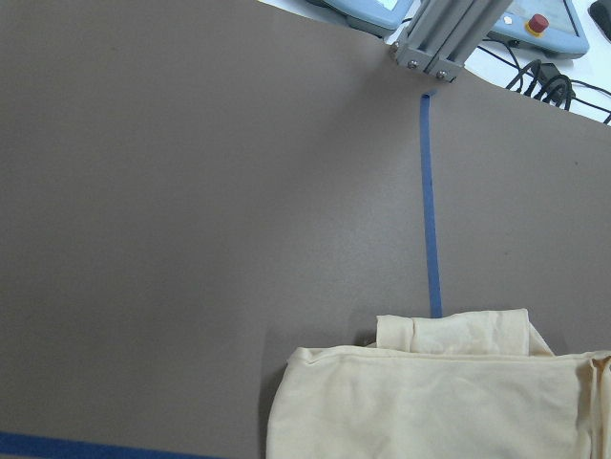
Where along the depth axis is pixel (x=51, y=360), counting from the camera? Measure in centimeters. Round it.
Pixel (x=51, y=360) has a depth from the camera of 24 centimetres.
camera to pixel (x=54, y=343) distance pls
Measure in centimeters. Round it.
From where the picture was taken, pixel (x=54, y=343) is about 24 centimetres away.
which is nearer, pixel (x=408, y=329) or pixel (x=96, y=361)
Of pixel (x=96, y=361) and pixel (x=408, y=329), the one nearer the lens is pixel (x=96, y=361).
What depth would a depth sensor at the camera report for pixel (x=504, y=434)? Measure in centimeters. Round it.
Pixel (x=504, y=434) sits 29 centimetres from the camera.
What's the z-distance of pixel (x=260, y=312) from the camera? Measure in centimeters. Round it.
From the look of it, pixel (x=260, y=312) is 29 centimetres from the camera.
